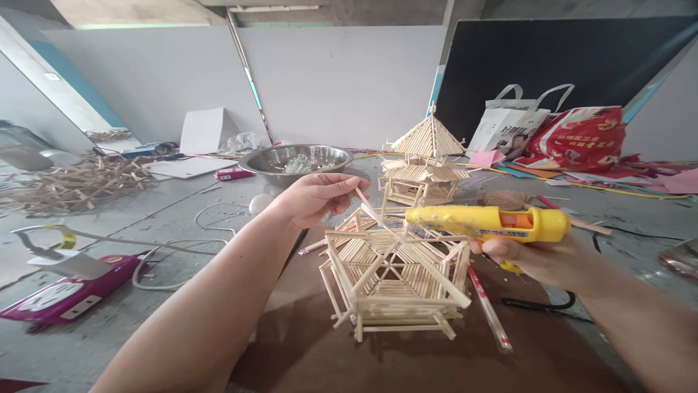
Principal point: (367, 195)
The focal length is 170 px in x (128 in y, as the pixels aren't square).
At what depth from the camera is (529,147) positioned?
2.441ft

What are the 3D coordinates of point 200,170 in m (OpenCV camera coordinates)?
(-0.613, -0.122, 0.635)

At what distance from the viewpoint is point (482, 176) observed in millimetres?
647

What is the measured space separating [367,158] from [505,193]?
1.867ft

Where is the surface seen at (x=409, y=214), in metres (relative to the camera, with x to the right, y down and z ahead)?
(0.038, 0.024, 0.158)

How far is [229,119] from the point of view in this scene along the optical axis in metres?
0.844

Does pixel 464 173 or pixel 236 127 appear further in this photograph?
pixel 236 127

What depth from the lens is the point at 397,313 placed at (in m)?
0.202

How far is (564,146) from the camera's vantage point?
2.115ft

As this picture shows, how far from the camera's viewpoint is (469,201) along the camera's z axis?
1.594ft

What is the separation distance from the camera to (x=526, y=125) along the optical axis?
655 mm

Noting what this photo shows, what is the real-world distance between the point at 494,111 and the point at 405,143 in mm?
619

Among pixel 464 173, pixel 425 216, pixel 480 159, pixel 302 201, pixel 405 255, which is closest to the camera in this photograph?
pixel 425 216

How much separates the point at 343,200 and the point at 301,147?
0.484 m

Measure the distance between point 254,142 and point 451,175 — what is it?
2.799 ft

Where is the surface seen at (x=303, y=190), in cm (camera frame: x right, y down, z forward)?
(-6.6, -0.6, 17.8)

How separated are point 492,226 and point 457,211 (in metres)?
0.026

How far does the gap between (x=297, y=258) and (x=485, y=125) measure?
0.945m

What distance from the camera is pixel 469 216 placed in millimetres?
128

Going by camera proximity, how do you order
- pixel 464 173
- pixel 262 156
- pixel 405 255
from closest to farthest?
pixel 405 255 < pixel 464 173 < pixel 262 156

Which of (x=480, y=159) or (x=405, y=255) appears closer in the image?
(x=405, y=255)

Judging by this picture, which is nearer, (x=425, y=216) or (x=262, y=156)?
(x=425, y=216)

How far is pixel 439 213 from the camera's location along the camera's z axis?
0.461ft
